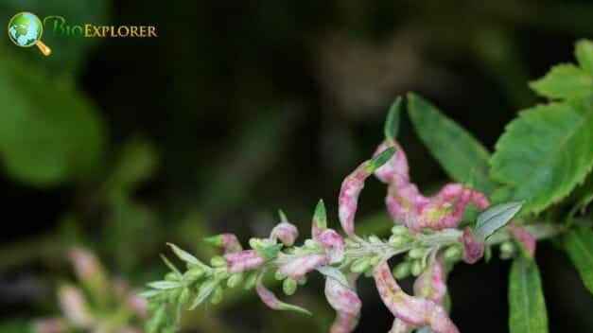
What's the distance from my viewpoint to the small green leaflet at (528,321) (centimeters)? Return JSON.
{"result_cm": 26.9}

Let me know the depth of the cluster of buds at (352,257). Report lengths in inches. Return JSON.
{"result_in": 10.1}

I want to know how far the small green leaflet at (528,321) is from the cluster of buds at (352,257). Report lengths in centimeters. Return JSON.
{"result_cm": 3.8}

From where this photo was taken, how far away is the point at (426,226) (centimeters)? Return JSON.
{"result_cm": 25.7}

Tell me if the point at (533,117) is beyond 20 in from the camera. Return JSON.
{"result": false}

